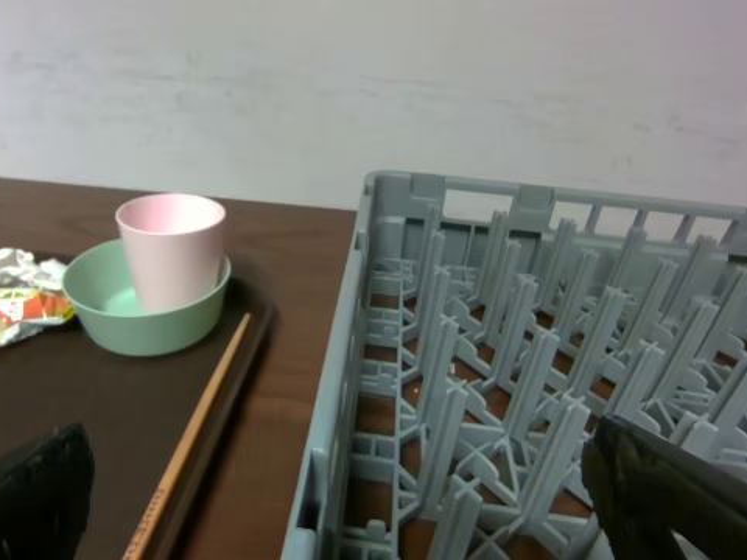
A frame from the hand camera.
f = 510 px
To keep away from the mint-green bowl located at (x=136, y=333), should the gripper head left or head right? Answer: Right
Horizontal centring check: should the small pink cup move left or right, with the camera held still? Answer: Right
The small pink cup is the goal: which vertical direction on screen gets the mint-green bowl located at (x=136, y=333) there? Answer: Up
